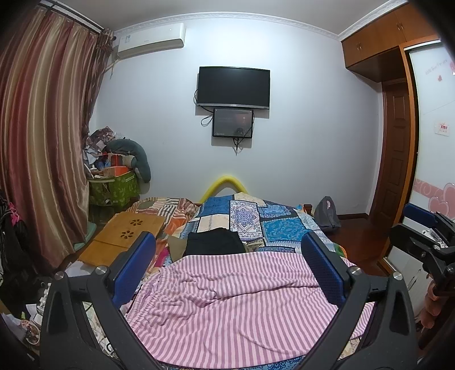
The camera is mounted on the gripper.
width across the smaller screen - 0.38 m
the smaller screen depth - 1.62 m
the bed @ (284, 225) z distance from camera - 0.86 m
